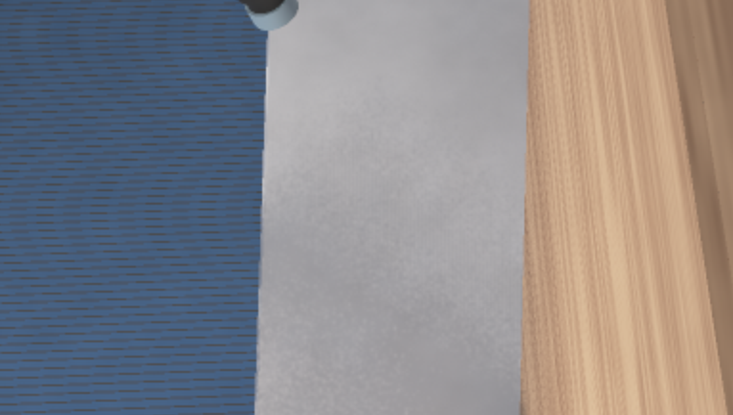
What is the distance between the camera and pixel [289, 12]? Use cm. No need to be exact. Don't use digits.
one hundred seven centimetres
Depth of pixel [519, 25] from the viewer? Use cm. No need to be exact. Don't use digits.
one hundred twenty centimetres
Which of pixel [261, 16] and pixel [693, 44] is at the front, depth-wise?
pixel [693, 44]
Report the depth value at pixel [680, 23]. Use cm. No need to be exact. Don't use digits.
thirty centimetres
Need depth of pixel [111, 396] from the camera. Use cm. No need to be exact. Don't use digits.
two hundred two centimetres
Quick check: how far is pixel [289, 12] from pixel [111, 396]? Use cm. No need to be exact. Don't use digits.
one hundred four centimetres
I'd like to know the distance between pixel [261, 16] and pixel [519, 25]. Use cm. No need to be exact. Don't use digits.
twenty-two centimetres
